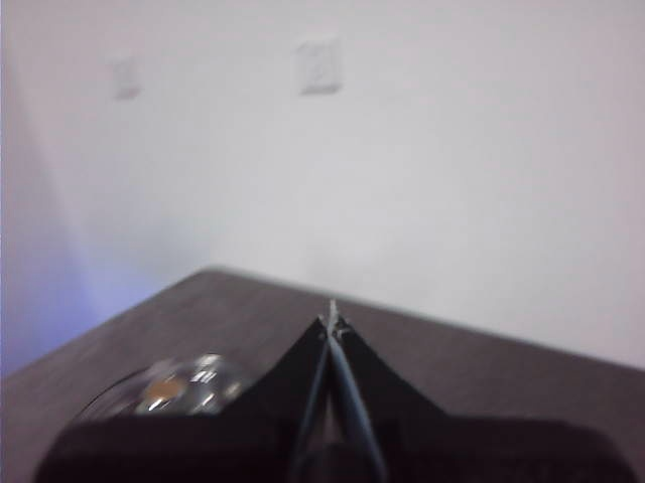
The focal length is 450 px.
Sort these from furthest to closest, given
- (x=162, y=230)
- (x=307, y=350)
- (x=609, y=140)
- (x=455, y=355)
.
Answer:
(x=162, y=230), (x=455, y=355), (x=609, y=140), (x=307, y=350)

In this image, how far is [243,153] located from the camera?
38.92 inches

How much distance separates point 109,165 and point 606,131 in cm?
114.9

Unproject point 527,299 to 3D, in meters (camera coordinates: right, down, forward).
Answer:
(0.348, 0.105, 0.806)

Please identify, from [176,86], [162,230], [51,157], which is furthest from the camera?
[51,157]

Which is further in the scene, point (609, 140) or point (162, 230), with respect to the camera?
point (162, 230)

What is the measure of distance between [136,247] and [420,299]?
864 mm

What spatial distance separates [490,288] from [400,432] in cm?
82.7

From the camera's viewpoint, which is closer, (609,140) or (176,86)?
(609,140)

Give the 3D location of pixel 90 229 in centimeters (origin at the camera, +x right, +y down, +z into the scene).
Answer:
(-74.6, -3.1, 141.8)

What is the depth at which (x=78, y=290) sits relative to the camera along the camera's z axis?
1544 mm

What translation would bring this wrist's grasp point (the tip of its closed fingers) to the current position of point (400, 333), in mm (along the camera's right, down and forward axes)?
(136, 154, 767)

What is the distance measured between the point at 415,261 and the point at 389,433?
84.3 centimetres

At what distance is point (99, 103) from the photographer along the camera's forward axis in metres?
1.15

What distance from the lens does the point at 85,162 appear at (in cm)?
127.9

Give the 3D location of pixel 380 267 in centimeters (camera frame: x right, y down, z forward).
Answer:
(10.4, 5.7, 94.5)

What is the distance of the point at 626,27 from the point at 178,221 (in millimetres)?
1020

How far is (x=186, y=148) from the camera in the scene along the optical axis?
106.5 centimetres

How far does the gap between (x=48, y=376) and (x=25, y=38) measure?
90.7cm

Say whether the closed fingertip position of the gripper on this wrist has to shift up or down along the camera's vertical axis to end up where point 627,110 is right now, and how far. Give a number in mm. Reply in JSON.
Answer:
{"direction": "up", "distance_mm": 204}

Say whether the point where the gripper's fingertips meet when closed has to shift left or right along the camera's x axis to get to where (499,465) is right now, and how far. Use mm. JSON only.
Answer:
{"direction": "right", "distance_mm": 19}

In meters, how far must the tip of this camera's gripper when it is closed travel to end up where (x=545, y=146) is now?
0.66

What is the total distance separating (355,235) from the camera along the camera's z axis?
93.8cm

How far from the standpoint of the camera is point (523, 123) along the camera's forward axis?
2.234 feet

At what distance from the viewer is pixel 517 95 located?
0.67m

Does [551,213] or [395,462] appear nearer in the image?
[395,462]

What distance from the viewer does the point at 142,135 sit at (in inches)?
44.10
